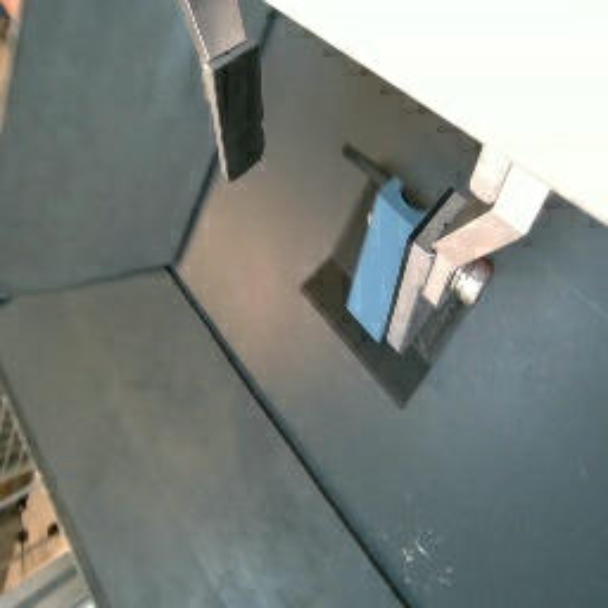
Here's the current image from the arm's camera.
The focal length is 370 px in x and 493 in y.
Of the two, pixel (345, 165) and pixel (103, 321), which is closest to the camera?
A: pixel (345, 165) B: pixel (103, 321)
A
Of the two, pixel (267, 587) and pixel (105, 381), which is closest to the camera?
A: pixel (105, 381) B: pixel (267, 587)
B
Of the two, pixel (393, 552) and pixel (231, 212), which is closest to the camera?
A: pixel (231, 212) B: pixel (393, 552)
B
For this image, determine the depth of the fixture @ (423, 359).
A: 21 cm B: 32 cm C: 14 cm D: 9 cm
B
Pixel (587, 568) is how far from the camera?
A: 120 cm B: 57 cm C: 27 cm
C
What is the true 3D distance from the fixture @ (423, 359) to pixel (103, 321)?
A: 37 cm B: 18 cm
A
